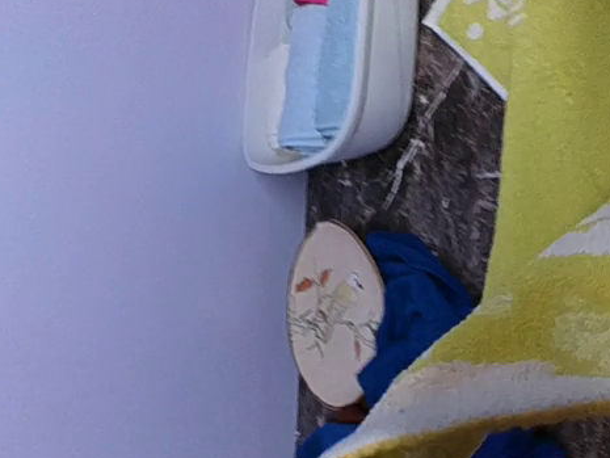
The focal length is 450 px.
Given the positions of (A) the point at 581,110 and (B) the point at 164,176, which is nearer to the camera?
(A) the point at 581,110

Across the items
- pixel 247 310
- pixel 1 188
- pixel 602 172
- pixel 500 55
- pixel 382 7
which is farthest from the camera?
pixel 247 310

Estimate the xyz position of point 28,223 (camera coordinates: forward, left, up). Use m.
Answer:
(0.466, 0.329, 0.010)

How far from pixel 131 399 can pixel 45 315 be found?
0.506ft

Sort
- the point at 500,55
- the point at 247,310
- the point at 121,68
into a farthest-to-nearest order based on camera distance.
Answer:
1. the point at 247,310
2. the point at 121,68
3. the point at 500,55

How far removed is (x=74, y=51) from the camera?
484mm

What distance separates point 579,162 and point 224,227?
0.437m

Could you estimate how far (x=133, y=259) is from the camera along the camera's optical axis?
0.525 m

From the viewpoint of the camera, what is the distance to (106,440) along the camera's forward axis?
0.504m

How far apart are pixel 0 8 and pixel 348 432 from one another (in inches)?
25.13

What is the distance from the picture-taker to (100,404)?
0.503 metres

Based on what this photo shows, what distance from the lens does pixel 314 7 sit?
459mm

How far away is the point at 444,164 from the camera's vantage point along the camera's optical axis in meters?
0.364

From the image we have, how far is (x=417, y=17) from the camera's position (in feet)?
1.273

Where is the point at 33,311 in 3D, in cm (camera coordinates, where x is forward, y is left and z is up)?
(46.9, 32.8, -9.5)

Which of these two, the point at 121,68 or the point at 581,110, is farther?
the point at 121,68

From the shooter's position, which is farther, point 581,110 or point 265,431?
point 265,431

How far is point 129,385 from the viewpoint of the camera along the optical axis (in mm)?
520

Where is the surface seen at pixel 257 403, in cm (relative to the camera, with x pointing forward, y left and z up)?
(59.8, 6.7, -24.4)

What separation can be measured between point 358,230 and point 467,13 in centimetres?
24.4

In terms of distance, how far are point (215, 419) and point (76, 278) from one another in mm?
265

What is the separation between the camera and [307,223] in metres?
0.583

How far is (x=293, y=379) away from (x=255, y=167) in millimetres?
305
